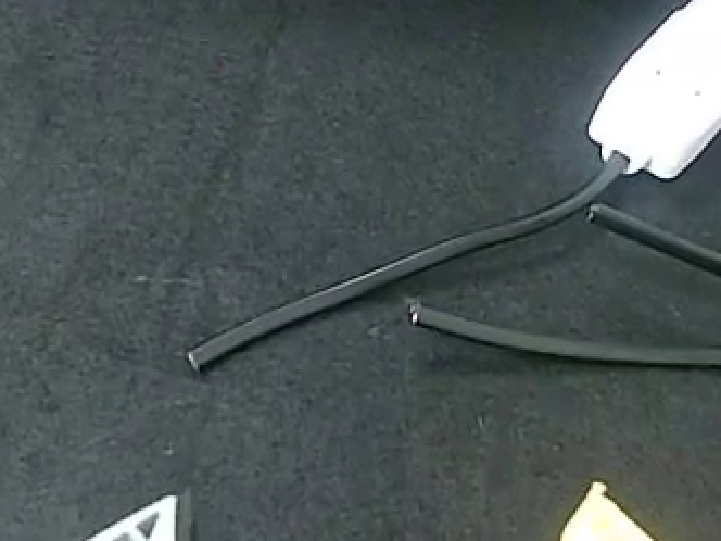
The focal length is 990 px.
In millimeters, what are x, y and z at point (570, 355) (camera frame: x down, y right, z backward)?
(21, 50, -245)

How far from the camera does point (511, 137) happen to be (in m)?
0.285

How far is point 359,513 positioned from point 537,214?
0.095 meters

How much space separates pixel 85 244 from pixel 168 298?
26 mm

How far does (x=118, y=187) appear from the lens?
25.4cm

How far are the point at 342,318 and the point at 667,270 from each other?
3.41 inches

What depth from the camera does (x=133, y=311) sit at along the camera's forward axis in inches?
9.18

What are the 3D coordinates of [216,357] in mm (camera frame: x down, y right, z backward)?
(20, -34, -228)

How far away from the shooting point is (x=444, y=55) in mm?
301

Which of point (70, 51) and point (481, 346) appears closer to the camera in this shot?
point (481, 346)

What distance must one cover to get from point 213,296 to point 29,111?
0.254ft

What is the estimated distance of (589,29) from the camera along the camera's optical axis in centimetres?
31.6

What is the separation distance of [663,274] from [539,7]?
99 millimetres

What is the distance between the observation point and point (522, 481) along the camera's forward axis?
0.224 metres

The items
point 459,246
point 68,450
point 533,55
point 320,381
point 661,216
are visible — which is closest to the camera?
point 68,450

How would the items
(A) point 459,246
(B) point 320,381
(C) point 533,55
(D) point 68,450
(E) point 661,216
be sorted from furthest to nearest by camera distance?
1. (C) point 533,55
2. (E) point 661,216
3. (A) point 459,246
4. (B) point 320,381
5. (D) point 68,450

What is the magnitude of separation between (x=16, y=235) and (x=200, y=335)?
0.054 m

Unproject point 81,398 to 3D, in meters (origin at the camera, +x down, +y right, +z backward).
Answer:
(0.029, -0.063, -0.218)

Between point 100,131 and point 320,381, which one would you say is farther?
point 100,131

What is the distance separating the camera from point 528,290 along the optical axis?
0.256 metres

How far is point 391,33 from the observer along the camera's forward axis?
30.3cm

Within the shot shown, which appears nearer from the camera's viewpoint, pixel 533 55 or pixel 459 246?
pixel 459 246

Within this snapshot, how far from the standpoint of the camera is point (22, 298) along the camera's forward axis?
230 mm
